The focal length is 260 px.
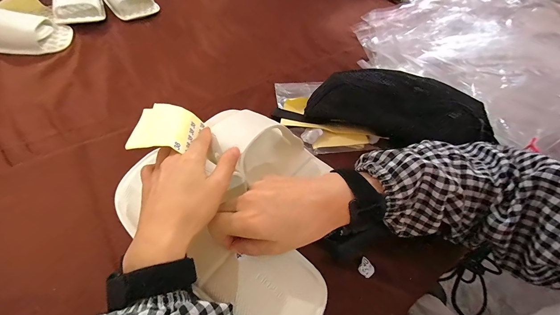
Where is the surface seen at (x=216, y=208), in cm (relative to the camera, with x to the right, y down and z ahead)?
(-5.9, 4.7, 24.0)

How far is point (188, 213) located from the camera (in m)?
0.221

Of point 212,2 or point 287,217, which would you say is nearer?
point 287,217

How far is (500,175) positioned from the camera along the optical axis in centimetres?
27.3

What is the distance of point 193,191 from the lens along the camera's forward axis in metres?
0.232

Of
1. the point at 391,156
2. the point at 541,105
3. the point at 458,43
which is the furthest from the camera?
the point at 458,43

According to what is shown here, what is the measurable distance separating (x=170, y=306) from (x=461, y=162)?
30.6 centimetres

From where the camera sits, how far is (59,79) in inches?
18.17

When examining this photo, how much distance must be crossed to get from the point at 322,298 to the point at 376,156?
15.2 centimetres

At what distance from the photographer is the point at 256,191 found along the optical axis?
25.2 centimetres

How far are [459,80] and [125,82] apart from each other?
0.620 metres

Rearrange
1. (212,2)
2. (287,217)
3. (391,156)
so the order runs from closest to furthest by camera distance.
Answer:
(287,217) → (391,156) → (212,2)

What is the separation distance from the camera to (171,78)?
490mm

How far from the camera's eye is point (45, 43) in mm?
501

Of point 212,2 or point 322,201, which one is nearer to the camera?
point 322,201

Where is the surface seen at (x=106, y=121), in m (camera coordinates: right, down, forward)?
(-0.269, -0.056, 0.404)

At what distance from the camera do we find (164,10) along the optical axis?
64.3cm

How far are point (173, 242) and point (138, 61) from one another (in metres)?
0.462

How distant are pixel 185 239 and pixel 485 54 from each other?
1.934 ft

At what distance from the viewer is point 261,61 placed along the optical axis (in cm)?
53.8

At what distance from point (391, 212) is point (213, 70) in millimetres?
421

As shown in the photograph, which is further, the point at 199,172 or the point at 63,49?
the point at 63,49

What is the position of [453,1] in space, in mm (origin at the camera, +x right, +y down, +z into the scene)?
(368, -331, 552)
